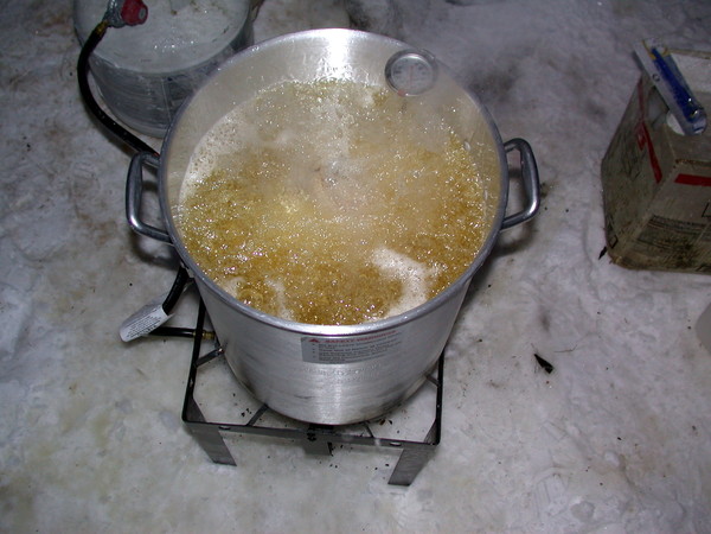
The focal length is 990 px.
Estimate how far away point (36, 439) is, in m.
1.57
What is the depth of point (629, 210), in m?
1.71
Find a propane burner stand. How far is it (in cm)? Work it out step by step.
Pixel: (298, 428)
Endpoints: (186, 400), (433, 450)
Apparent span = √((433 − 186)² + (450 − 400)²) = 252 px
Actual span ≈ 36.6 cm
Depth = focal length × actual span ÷ apparent span = 990 × 36.6 ÷ 252 = 143.8 cm
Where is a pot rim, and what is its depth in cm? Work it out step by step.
Pixel: (335, 328)
Endpoints: (162, 147), (489, 249)
Apparent span = √((489 − 162)² + (249 − 147)²) = 343 px
Actual span ≈ 38.5 cm
Depth = focal length × actual span ÷ apparent span = 990 × 38.5 ÷ 343 = 111.1 cm
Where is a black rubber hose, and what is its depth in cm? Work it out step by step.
Pixel: (122, 137)
Endpoints: (87, 39), (177, 300)
Apparent span = √((177 − 87)² + (300 − 39)²) = 276 px
Actual span ≈ 44.2 cm
Depth = focal length × actual span ÷ apparent span = 990 × 44.2 ÷ 276 = 158.5 cm
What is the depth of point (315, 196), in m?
1.37
